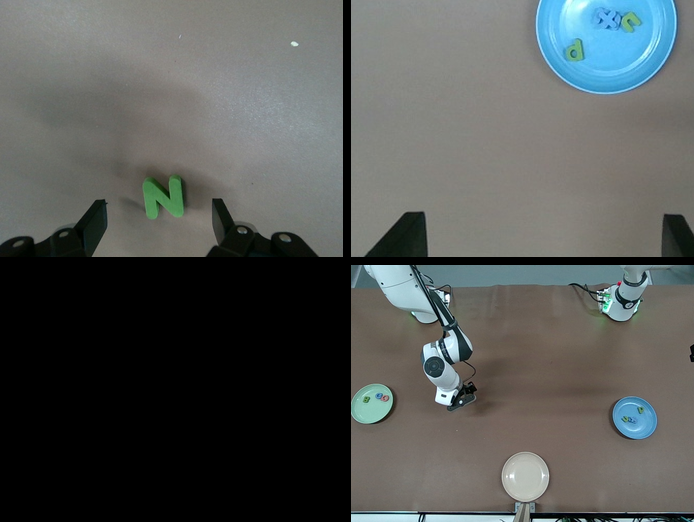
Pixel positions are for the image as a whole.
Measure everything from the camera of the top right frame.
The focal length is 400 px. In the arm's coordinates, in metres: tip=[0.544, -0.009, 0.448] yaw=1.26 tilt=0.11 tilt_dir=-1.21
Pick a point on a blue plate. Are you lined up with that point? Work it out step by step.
Blue plate: at (593, 67)
Spot straight below the gripper: (588, 81)
Offset right in the image ≈ 0.008 m
Offset up in the image ≈ 0.018 m
Image right, in the arm's axes = (cos(yaw), sin(yaw)) = (cos(1.26), sin(1.26)) = (0.306, 0.952)
Image up, in the arm's axes = (-sin(yaw), cos(yaw)) = (-0.952, 0.306)
Move = offset right × image right + offset up × image up = 0.008 × (0.306, 0.952) + 0.018 × (-0.952, 0.306) = (-0.015, 0.013) m
New position = tip + move = (0.544, -0.009) + (-0.015, 0.013) = (0.529, 0.004) m
Length of the move = √((-0.015)² + 0.013²) = 0.01985 m
Lined up (within 0.02 m)? 0.01985 < 0.02, so yes
